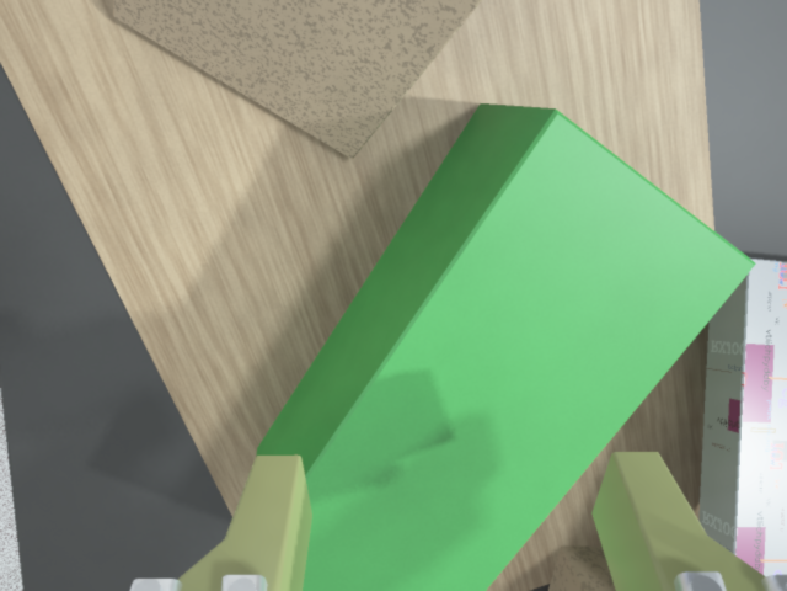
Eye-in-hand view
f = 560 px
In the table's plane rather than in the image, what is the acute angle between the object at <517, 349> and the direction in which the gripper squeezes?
56 degrees.
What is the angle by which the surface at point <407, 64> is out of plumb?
36 degrees.
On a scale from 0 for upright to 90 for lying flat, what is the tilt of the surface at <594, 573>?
0 degrees.
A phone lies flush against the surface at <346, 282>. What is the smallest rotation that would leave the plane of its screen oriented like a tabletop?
0 degrees.
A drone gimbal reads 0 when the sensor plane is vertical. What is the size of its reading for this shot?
68 degrees.
